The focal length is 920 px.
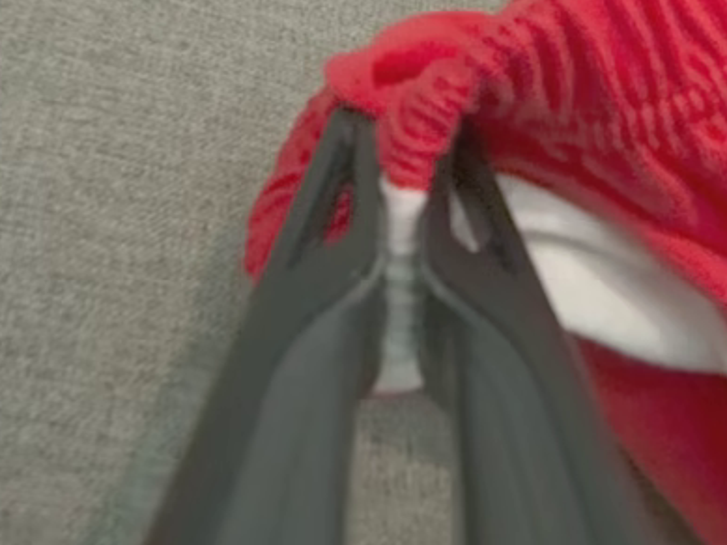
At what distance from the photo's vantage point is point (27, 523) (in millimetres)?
114

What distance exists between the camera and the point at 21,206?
12.7 centimetres

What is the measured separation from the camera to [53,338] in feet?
0.402

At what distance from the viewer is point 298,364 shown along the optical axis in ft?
0.237

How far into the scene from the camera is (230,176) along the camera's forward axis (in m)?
0.140

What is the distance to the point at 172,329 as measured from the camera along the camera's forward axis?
0.420ft

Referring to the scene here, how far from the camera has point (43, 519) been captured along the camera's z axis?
0.115m

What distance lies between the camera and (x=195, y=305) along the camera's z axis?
130 mm

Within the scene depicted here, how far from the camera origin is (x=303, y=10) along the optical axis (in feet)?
0.515
